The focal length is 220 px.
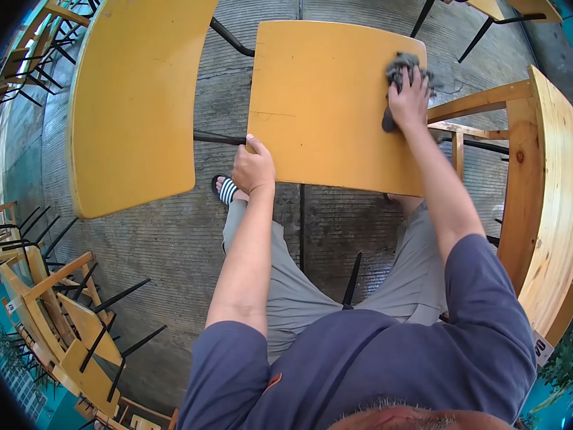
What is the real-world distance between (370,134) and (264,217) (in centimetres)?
30.0

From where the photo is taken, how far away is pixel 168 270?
3.465 feet

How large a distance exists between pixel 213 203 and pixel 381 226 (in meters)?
0.76

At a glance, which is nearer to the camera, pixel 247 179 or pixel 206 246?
pixel 247 179

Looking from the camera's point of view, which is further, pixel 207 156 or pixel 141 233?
pixel 141 233

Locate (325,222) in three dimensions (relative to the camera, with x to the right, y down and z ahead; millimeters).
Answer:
(169, 31, 946)

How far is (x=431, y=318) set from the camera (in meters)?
0.38

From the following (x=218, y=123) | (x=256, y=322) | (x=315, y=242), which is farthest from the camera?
(x=315, y=242)

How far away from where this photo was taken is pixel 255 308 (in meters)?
0.30

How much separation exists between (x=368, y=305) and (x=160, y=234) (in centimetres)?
100.2

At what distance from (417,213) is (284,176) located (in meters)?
0.38

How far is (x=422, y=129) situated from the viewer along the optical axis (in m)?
0.35

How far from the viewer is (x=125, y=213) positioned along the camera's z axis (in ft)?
3.14

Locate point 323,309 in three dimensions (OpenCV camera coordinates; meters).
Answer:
(0.081, 0.210, 0.453)

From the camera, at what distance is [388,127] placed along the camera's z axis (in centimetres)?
43.8

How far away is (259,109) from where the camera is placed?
1.466 ft

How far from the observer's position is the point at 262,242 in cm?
36.3

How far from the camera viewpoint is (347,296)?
71.6cm

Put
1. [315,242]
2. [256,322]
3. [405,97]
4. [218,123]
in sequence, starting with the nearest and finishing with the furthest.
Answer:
[256,322] → [405,97] → [218,123] → [315,242]

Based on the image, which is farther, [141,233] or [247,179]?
[141,233]

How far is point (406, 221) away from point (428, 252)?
0.572 ft

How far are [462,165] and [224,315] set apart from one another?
3.337 feet

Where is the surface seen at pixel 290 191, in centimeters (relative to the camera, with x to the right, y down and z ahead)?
(1.5, -9.5, 90.9)
